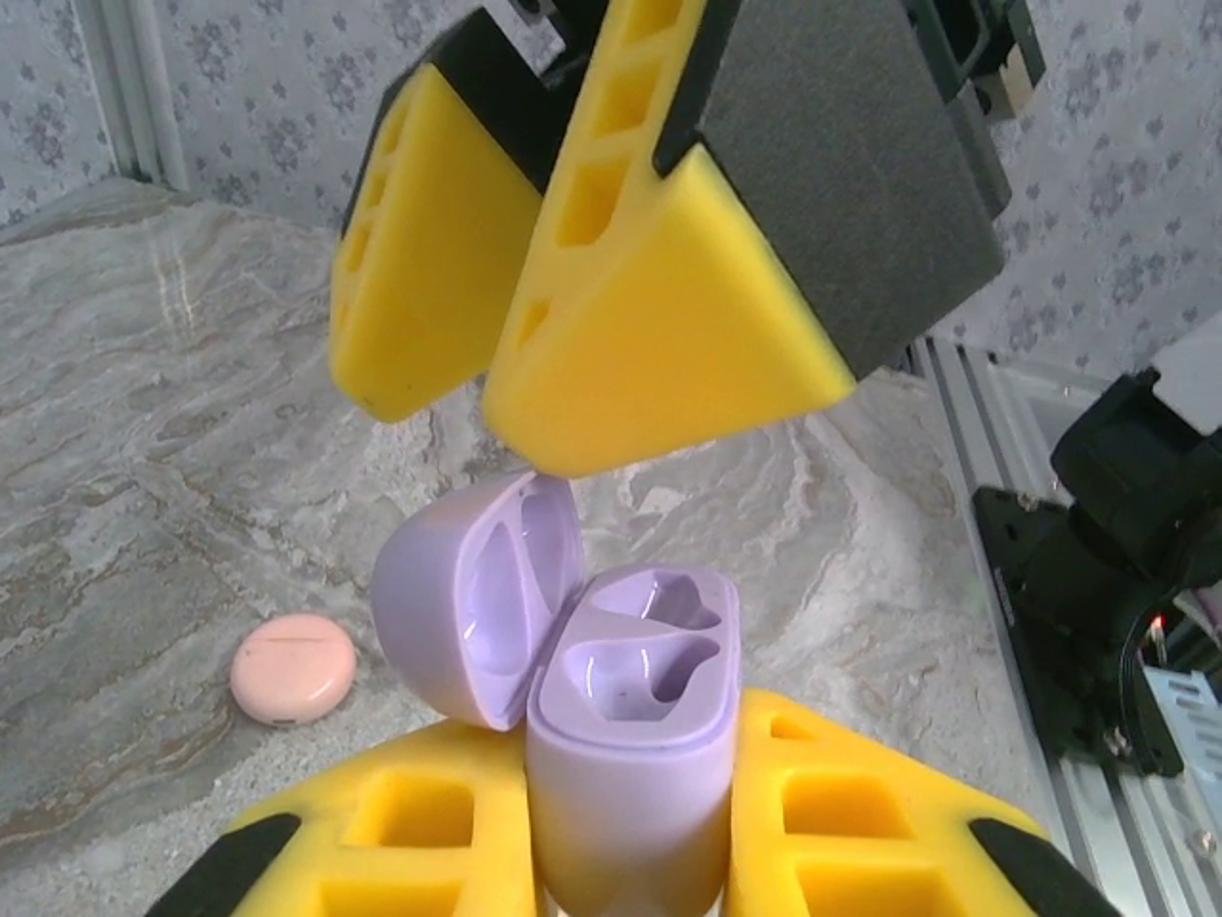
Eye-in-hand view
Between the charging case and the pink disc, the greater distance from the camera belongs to the pink disc.
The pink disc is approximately 50 mm in width.
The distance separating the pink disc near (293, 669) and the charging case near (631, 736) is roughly 286 mm.
